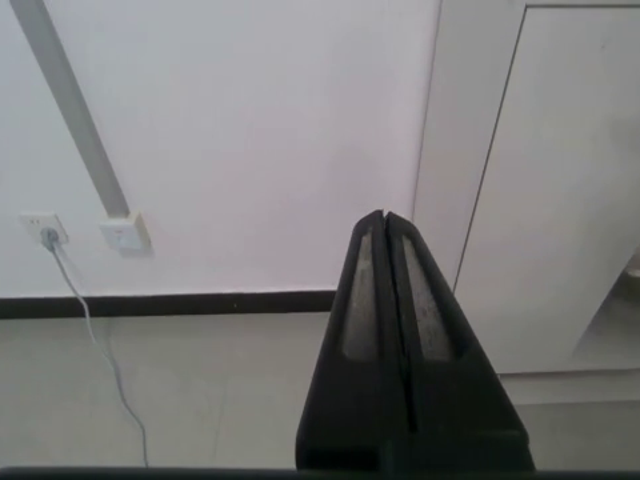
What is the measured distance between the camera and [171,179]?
69.6 cm

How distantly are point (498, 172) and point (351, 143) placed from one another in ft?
0.956

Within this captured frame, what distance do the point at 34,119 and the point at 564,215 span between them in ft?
2.309

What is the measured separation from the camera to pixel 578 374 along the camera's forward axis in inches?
30.74

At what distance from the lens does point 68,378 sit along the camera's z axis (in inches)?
32.19

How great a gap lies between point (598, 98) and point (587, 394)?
0.637 meters

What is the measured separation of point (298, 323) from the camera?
0.877 m

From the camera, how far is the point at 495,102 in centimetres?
36.7

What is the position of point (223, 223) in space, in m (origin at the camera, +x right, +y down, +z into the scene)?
(-0.165, -0.029, 0.753)

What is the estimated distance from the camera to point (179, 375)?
81.4 cm

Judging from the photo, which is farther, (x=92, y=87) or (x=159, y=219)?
(x=159, y=219)

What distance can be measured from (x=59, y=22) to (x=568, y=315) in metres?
0.761

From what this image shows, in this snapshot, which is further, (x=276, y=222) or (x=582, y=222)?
(x=276, y=222)

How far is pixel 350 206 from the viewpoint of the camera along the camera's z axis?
2.406ft

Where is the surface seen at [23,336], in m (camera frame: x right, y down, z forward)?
(-0.579, 0.189, 0.875)

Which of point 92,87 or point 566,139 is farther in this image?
point 92,87

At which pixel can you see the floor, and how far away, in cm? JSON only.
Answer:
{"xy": [191, 387], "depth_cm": 79.8}

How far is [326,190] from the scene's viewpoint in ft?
2.338
